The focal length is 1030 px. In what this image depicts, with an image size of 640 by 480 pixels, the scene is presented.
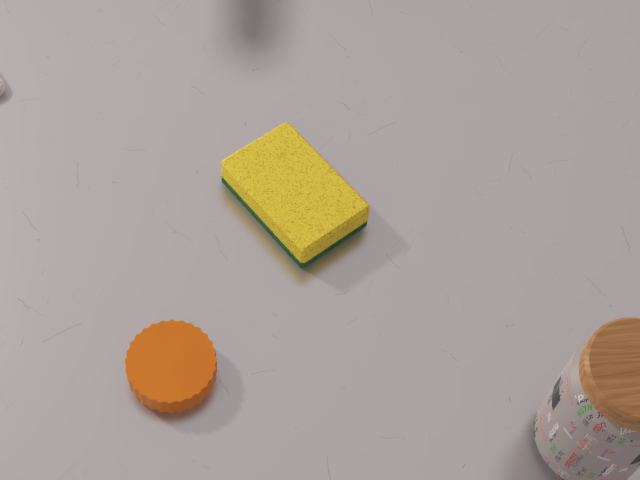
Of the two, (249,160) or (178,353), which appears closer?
(178,353)

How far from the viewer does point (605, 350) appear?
0.567 m

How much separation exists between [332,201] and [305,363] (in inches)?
4.50

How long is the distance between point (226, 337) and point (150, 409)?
0.224ft

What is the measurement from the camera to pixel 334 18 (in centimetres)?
82.9

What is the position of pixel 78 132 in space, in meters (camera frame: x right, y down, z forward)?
(-0.176, -0.078, 0.752)

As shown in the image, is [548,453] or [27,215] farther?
[27,215]

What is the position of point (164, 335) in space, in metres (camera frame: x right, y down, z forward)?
(-0.099, 0.061, 0.654)

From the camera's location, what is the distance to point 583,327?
0.697m

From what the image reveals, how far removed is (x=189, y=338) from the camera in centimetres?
65.4

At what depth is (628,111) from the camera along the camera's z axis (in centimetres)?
80.1

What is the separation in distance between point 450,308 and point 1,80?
36.9 centimetres

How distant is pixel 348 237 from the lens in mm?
719

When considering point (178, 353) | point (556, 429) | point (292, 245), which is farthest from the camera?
point (292, 245)

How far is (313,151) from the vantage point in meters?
0.727

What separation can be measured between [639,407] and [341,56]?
380 millimetres

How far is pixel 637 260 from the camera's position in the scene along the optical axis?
72.9 cm
